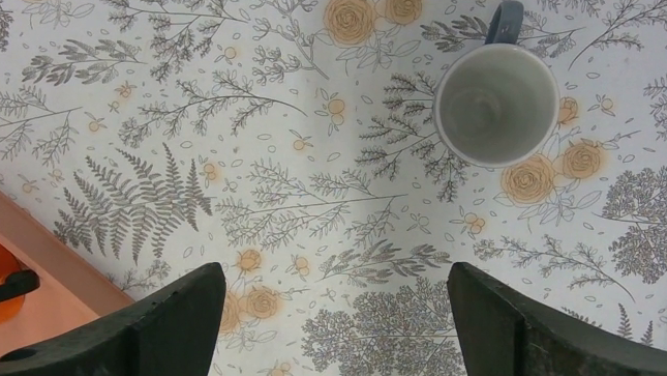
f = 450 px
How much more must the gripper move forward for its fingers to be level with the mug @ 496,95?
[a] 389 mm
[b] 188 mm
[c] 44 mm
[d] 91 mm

[b] 188 mm

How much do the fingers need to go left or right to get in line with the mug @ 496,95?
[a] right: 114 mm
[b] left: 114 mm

[a] right: 114 mm

